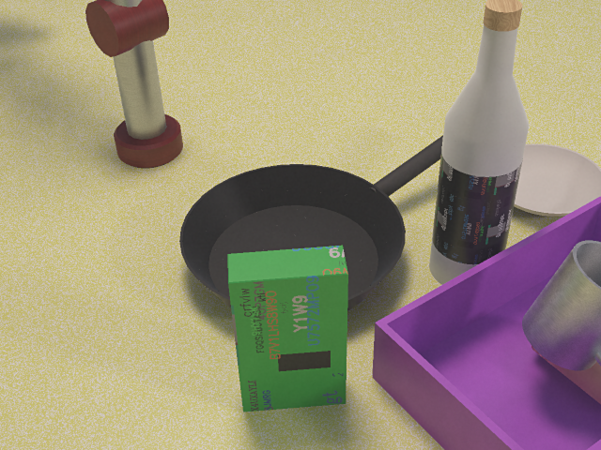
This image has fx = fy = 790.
Q: Say the depth of the bottle at (x=481, y=154). (in meters) Round it.
A: approx. 0.72 m
Q: Please report the distance between the lens and the pan at (x=301, y=219). (in meters) Round it.
A: approx. 0.92 m
Q: Need the farther of pixel (x=202, y=198) and the mug at (x=591, y=311) from the camera.
A: pixel (x=202, y=198)
Q: Would you say the box at (x=290, y=326) or pixel (x=6, y=74) is farther from the camera?
A: pixel (x=6, y=74)
